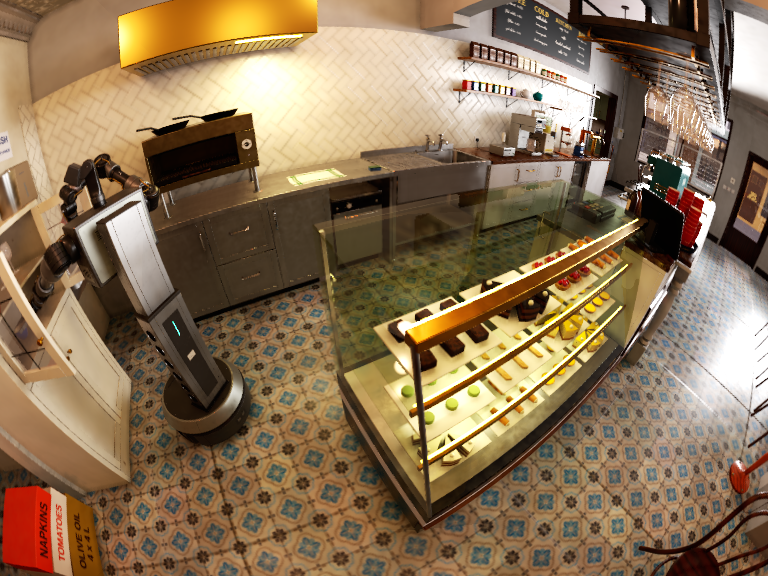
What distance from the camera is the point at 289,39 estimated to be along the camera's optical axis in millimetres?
1620

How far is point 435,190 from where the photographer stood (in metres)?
2.728

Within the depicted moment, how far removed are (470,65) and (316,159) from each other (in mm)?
1986

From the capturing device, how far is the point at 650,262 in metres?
1.146

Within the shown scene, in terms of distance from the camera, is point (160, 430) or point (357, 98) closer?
point (160, 430)

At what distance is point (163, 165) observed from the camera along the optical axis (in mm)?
1880

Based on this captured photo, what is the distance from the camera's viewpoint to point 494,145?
120.25 inches

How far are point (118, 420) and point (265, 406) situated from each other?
104.0 centimetres

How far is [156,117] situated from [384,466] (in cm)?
280.0

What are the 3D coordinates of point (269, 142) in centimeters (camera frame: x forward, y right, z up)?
(232.2, -98.2, 124.8)

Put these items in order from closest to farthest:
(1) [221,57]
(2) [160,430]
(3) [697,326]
(2) [160,430] < (1) [221,57] < (3) [697,326]

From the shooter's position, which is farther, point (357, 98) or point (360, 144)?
point (360, 144)

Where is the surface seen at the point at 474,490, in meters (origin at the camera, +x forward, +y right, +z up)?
(0.918, 0.328, -0.734)

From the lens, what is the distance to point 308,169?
8.276 feet

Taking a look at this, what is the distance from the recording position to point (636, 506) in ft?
3.252

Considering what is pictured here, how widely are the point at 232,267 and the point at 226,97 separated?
1393mm

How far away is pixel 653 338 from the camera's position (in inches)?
78.79

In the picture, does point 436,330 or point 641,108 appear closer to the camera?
point 436,330

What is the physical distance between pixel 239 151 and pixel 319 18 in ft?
4.636

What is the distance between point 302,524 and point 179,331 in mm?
1066

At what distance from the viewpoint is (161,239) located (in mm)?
1725

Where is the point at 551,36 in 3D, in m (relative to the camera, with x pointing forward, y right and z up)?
(2.922, 2.411, 3.620)

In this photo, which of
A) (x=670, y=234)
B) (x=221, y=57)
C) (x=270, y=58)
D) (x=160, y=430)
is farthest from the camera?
(x=270, y=58)
